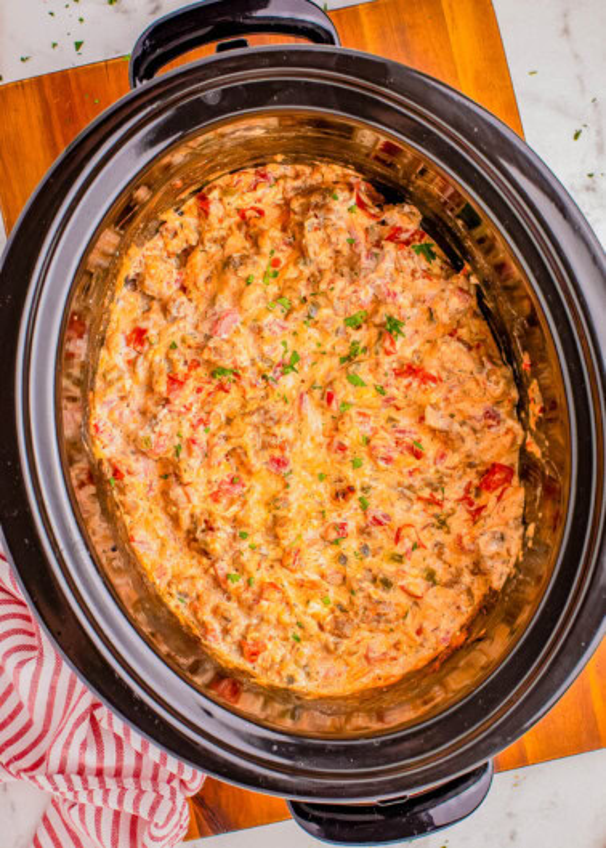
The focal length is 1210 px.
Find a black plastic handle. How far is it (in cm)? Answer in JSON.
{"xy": [395, 813], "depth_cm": 57.4}
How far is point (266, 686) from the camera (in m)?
0.58
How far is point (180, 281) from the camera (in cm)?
57.8
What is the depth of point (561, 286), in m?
0.53
